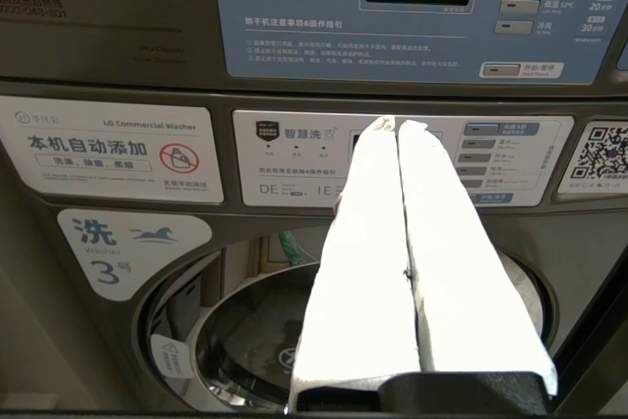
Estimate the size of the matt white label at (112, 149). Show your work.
Actual size ≈ 18.7 cm
Endpoints: (0, 140), (216, 158)
Size in pixels = √((216 − 0)² + (158 − 140)²) = 217 px
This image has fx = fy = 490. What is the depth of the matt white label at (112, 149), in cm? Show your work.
Distance = focal length × actual size ÷ size in pixels = 490 × 18.7 ÷ 217 = 42.2 cm
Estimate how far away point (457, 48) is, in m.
0.34
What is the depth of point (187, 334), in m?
0.60
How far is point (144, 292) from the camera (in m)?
0.54
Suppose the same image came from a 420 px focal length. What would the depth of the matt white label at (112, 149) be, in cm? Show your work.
Distance = focal length × actual size ÷ size in pixels = 420 × 18.7 ÷ 217 = 36.2 cm
